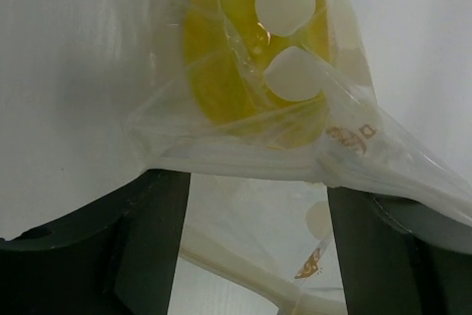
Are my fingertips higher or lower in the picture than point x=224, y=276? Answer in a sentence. In the picture, the fingertips appear higher than point x=224, y=276.
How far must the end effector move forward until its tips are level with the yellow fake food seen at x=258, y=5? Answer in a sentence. For the fingertips to be even with the yellow fake food seen at x=258, y=5, the arm must advance 0.040 m.
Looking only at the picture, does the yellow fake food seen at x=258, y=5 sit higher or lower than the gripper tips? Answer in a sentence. In the picture, the yellow fake food seen at x=258, y=5 appears higher than the gripper tips.
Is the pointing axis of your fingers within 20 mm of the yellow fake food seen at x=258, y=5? nope
